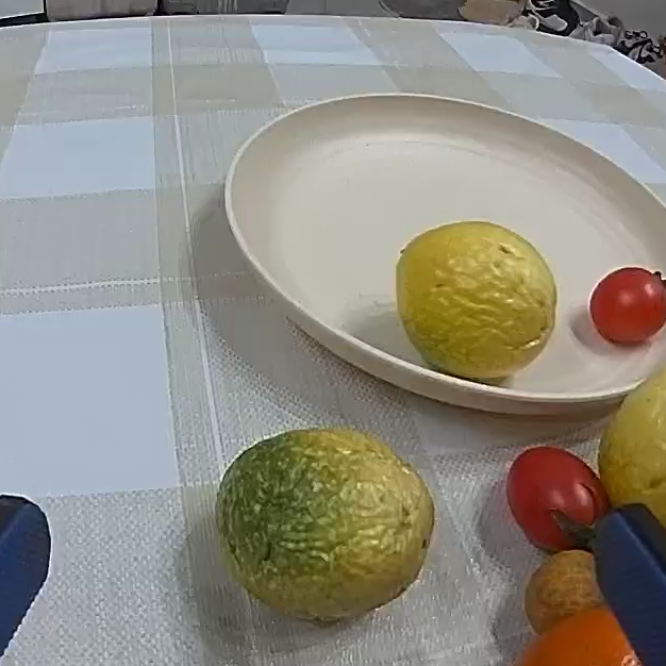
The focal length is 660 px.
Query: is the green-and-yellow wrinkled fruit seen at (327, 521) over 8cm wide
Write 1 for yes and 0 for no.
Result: 0
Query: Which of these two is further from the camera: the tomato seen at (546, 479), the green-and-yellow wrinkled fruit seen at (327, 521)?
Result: the tomato
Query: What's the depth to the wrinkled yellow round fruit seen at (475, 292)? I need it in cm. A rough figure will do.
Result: approx. 18cm
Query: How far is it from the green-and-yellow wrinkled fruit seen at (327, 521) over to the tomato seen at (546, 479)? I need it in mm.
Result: approx. 69mm
